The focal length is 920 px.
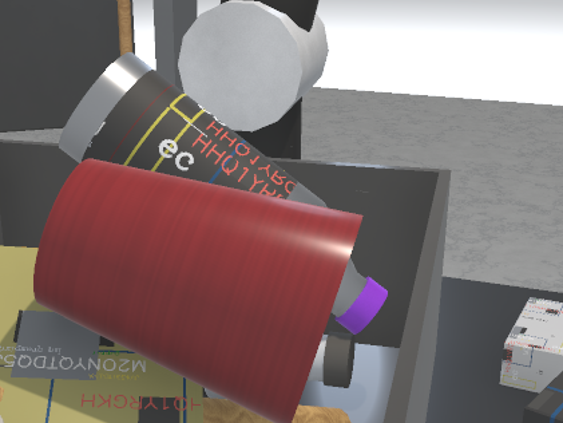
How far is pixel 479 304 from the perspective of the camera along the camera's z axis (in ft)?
2.14

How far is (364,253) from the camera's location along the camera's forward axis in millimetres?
566

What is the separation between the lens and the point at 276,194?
0.47 m

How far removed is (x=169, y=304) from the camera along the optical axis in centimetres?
33.4

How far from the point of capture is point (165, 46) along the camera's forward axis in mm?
2430

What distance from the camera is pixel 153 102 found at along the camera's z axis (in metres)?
0.47

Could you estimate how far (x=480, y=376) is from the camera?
553 mm

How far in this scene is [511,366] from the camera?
1.760 feet
